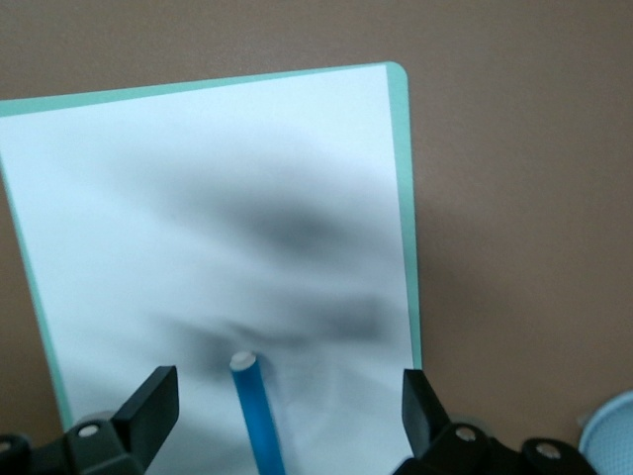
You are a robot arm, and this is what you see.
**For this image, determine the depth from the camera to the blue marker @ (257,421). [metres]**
0.217 m

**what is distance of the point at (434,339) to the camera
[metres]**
0.227 m

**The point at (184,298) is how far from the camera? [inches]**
8.7 in

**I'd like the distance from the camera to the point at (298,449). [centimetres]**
23.8 cm

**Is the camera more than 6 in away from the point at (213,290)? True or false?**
true

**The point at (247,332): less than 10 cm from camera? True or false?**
false

